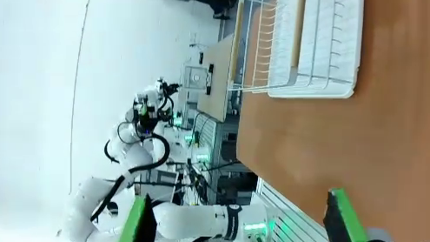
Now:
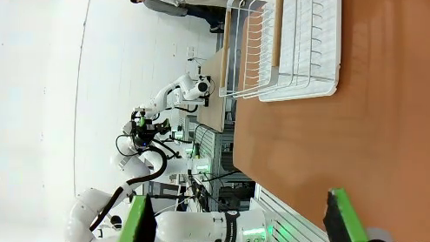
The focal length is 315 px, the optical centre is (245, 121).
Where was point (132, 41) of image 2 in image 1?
[134, 24]
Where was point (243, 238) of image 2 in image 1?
[244, 232]
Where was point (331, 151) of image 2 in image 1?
[344, 154]
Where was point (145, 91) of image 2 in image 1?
[147, 77]
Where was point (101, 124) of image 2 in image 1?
[99, 107]
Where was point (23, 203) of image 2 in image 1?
[19, 184]
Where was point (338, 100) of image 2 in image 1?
[354, 103]
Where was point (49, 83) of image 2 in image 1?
[49, 64]
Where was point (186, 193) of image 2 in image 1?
[183, 181]
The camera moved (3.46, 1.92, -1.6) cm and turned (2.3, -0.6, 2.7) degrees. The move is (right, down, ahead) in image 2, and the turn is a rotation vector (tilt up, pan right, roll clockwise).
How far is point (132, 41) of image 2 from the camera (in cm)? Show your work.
Match in image 1: (134, 24)
Lens distortion: too large to triangulate
Estimated depth ≈ 368.5 cm
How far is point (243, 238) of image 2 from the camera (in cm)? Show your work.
Match in image 1: (244, 232)
Lens distortion: too large to triangulate
Estimated depth ≈ 101.6 cm
